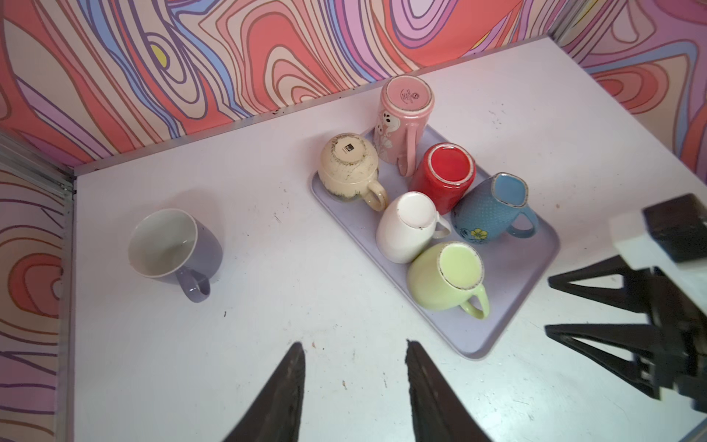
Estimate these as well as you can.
Relative to the gripper, which way, left or right in the camera view, is the purple-grey mug's sideways misalignment?
A: left B: right
A
Would at least one of these be false in the camera view: 'the purple-grey mug is right of the gripper', 'the gripper is left of the purple-grey mug'?
A: yes B: no
A
